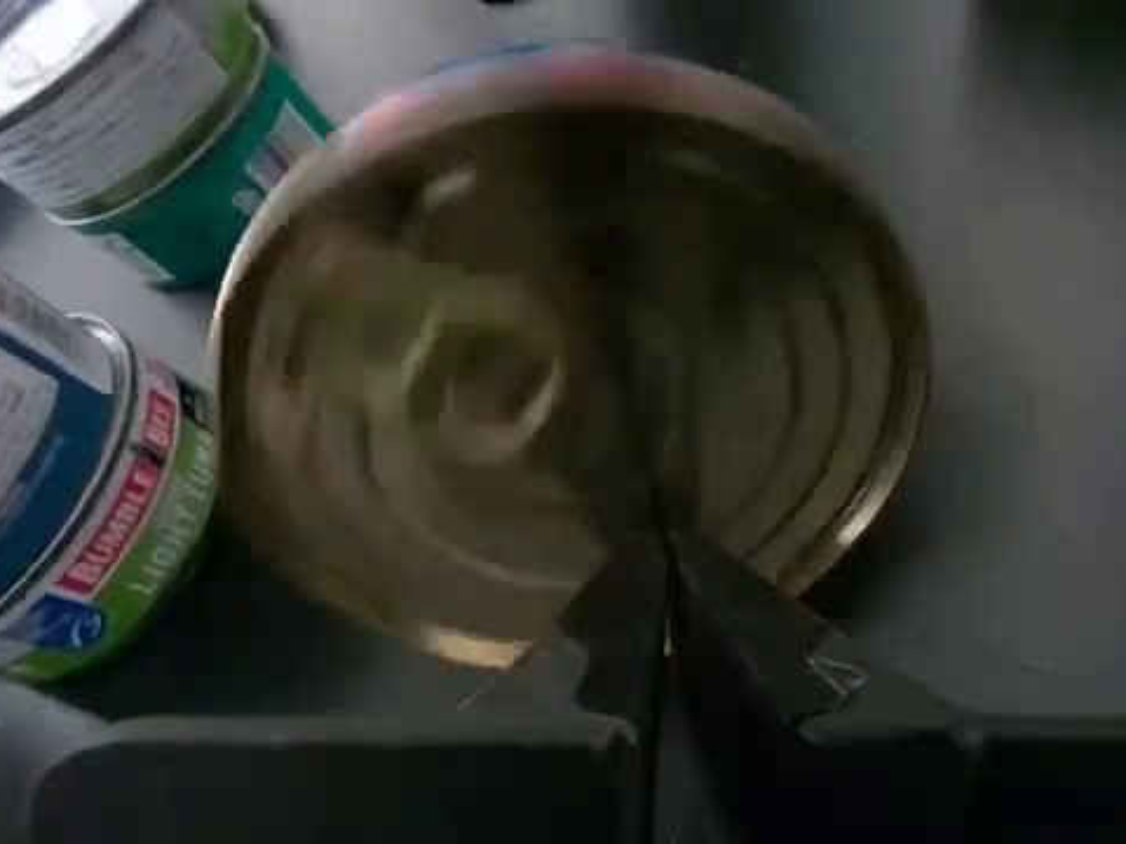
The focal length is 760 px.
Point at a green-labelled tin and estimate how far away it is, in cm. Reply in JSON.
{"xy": [170, 233], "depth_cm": 21.6}
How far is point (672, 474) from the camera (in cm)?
10.6
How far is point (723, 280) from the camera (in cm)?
9.6
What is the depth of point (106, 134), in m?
0.190
